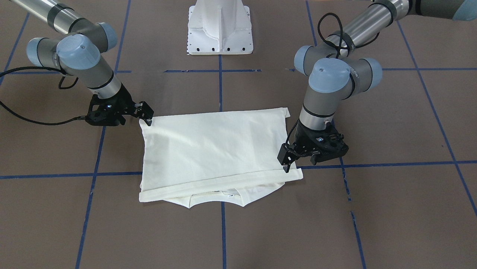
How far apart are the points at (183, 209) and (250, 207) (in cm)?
20.2
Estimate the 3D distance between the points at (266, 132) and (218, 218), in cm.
32.2
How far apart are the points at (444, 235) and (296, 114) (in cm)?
58.0
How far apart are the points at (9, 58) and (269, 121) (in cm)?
100.4
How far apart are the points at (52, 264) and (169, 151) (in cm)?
43.4
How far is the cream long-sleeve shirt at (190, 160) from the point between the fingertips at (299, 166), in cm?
34.4
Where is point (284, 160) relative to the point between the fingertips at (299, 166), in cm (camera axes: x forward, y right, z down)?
-6.7, -5.5, -2.3
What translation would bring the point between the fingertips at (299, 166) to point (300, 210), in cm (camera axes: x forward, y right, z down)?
3.8, 1.1, 14.0
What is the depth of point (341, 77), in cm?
51.2
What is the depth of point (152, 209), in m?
0.777
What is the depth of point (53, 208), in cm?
76.4
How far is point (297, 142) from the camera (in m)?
0.660
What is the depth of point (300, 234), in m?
0.759
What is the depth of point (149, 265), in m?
0.713
